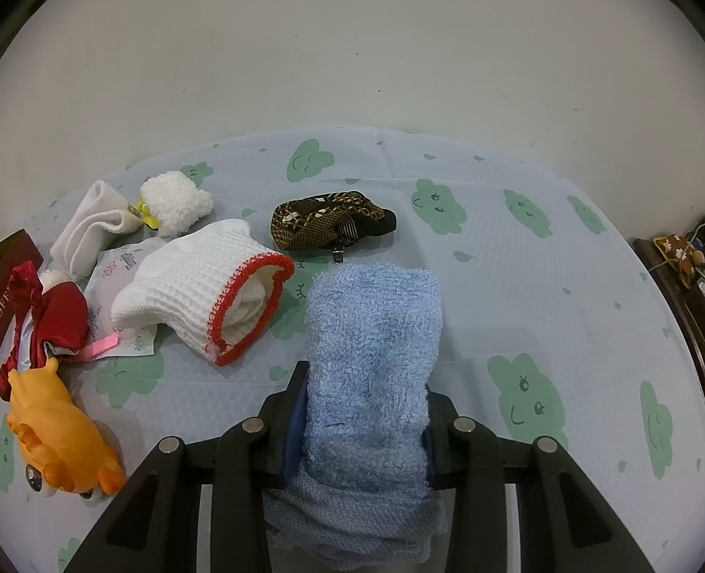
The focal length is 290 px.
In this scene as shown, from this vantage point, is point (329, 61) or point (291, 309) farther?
point (329, 61)

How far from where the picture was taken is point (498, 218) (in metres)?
0.20

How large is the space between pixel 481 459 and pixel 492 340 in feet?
0.28

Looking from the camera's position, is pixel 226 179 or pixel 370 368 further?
pixel 226 179

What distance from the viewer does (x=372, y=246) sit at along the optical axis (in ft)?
0.58

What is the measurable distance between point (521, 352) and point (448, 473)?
0.10 m

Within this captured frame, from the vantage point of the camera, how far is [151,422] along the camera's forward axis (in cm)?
10.1

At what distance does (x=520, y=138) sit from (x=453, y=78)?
11.9cm

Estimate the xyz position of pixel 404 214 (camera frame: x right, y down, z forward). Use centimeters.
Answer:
(3.7, -5.1, 19.9)

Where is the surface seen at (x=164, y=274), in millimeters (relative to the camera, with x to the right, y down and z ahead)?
(-87, -7, 113)

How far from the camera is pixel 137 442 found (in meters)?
0.09

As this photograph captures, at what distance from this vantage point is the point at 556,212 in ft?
0.73

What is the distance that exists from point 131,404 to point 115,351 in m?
0.04

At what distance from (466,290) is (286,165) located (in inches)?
7.52

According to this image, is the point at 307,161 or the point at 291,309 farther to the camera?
the point at 307,161

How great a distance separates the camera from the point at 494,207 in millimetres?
213

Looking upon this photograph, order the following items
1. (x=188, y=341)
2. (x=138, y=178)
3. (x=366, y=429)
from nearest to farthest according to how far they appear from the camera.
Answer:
(x=366, y=429)
(x=188, y=341)
(x=138, y=178)

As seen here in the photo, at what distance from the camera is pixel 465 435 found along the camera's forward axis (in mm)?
71

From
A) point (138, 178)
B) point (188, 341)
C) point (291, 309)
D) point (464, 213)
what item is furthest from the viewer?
point (138, 178)

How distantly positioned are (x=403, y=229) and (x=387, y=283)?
0.263 ft

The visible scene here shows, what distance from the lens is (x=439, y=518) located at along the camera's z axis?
6.6 centimetres

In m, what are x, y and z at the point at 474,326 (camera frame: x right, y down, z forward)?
(0.064, 0.021, 0.140)

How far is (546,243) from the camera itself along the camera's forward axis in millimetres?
188
